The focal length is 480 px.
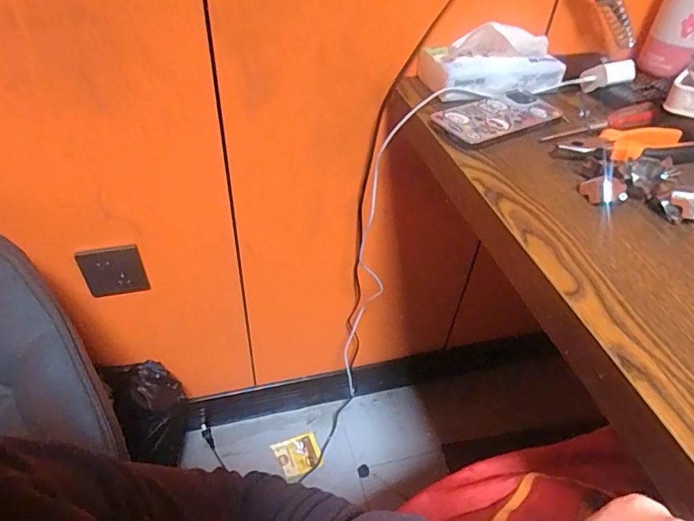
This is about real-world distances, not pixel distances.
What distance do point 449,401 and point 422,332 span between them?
0.179 meters

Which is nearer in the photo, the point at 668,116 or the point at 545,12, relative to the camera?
the point at 668,116

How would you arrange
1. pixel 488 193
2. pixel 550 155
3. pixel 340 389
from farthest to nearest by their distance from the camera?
pixel 340 389 > pixel 550 155 > pixel 488 193

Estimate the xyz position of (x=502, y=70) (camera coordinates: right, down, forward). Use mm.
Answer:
(170, -207, 535)

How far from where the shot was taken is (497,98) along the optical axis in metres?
0.534

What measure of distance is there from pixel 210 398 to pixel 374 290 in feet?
1.522

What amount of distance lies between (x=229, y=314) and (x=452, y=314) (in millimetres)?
458

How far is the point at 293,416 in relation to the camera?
1069 mm

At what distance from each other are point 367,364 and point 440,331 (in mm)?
176

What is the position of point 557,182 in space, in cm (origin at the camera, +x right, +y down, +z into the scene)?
(19.2, -7.1, 44.8)

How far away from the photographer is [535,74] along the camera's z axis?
0.541 m

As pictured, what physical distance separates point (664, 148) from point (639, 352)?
0.247 m

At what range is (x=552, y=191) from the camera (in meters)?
0.439

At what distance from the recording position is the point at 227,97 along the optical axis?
0.581 m

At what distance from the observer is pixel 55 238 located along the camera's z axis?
0.798 m

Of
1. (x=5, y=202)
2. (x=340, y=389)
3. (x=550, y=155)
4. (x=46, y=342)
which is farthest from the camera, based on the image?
(x=340, y=389)

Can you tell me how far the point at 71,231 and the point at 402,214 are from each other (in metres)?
0.554

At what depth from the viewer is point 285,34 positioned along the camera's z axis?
478mm

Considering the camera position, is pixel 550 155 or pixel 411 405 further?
pixel 411 405

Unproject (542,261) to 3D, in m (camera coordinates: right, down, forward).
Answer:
(0.149, 0.001, 0.374)

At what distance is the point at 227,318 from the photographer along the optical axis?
39.26 inches

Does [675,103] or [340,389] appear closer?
[675,103]

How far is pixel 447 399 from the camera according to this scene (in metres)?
1.060
